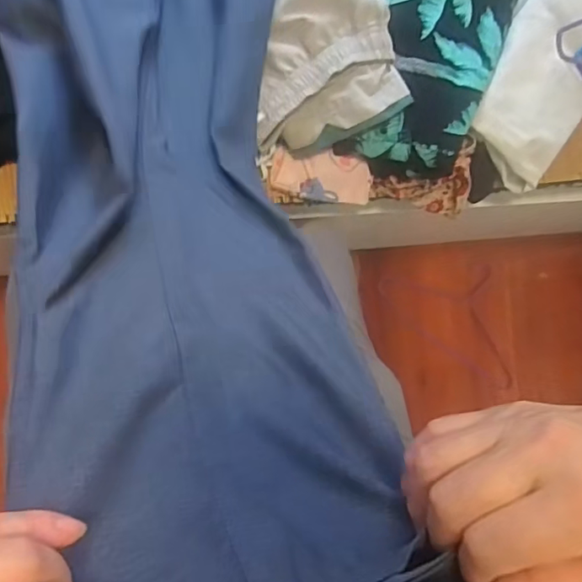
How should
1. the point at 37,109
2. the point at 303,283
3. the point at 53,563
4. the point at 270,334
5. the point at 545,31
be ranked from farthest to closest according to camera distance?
1. the point at 545,31
2. the point at 37,109
3. the point at 303,283
4. the point at 270,334
5. the point at 53,563

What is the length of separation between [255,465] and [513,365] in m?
1.067

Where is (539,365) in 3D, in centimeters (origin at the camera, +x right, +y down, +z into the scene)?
(54.5, 17.4, 122.1)

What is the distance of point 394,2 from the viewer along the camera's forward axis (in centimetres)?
69.9

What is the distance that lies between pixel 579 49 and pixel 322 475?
2.331 feet

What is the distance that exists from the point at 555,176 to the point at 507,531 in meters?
0.719

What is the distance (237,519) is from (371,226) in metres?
0.997

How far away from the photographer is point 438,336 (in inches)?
46.49

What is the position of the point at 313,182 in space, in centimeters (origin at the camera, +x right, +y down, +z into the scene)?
(2.4, -13.3, 67.6)

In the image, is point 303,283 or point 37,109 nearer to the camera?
point 303,283

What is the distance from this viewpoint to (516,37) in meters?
0.691

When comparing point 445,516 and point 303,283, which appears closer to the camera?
point 445,516

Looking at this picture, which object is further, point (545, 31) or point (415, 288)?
point (415, 288)

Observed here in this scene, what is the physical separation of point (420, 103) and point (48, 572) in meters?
0.627

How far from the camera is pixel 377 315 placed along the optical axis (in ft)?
3.791

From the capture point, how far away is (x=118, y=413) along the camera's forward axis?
272mm

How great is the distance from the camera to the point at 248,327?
1.176 feet

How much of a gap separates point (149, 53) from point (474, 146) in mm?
414

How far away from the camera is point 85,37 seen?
456mm

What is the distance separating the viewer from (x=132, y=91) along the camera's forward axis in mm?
493

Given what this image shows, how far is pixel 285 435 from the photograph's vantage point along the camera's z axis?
0.958 feet

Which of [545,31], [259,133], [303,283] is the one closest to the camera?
[303,283]

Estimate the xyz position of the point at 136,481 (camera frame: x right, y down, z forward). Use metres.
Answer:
(-0.076, 0.094, 0.240)
